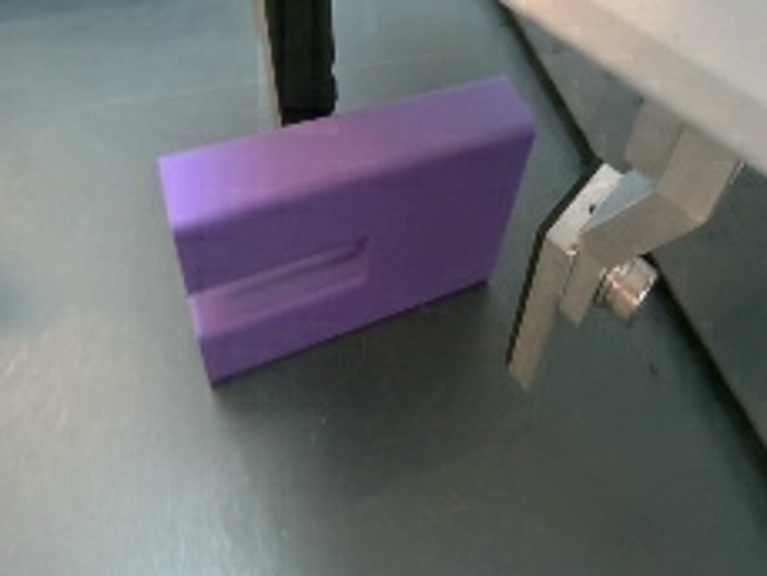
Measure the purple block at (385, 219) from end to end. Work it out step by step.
Physical size ≈ 9.7 cm
Edge pixels: (181, 271), (515, 187)
Size in the image = sqrt((515 - 181)^2 + (271 - 187)^2) = 344 px
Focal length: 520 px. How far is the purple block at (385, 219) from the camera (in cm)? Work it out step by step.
Distance = focal length * physical size / size in the image = 520 * 9.7 / 344 = 14.7 cm
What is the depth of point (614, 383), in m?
0.17
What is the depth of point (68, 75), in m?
0.22
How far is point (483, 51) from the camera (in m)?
0.25
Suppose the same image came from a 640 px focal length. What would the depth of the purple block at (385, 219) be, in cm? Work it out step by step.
Distance = focal length * physical size / size in the image = 640 * 9.7 / 344 = 18.0 cm
